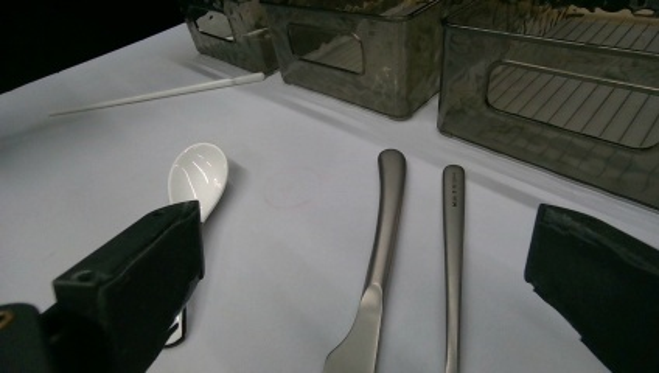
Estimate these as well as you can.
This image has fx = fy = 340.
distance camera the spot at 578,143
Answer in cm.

About 17.6 cm.

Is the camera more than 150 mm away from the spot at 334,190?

Yes.

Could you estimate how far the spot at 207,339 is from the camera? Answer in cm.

About 15.9 cm.

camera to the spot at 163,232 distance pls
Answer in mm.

About 72 mm.

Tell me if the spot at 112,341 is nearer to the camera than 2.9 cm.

No.

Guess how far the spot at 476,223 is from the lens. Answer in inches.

About 7.2 in.

